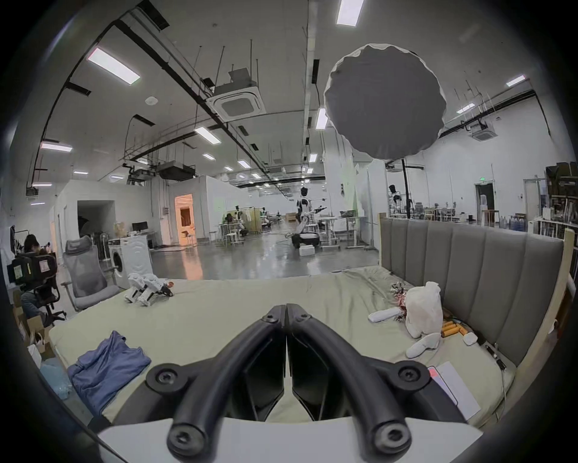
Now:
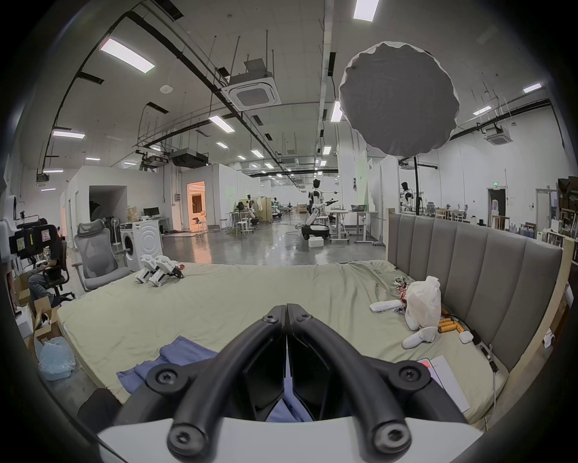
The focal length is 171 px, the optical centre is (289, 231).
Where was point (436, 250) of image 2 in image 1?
[432, 253]
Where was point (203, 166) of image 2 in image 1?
[190, 178]
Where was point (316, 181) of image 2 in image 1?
[304, 189]
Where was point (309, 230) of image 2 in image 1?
[299, 239]
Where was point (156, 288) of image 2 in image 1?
[146, 308]
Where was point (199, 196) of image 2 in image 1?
[187, 209]
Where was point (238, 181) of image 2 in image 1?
[226, 192]
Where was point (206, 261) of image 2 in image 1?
[196, 275]
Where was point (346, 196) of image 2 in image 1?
[335, 202]
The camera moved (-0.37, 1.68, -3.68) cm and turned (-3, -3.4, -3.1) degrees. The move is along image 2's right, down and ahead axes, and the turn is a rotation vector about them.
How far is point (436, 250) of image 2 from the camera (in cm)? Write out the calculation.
Same point in image 1: (432, 253)
Lens distortion: too large to triangulate
Depth by eye ≈ 57.8 cm
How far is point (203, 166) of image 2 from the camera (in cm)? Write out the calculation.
Same point in image 1: (190, 178)
Lens distortion: too large to triangulate
Depth by eye ≈ 691.7 cm
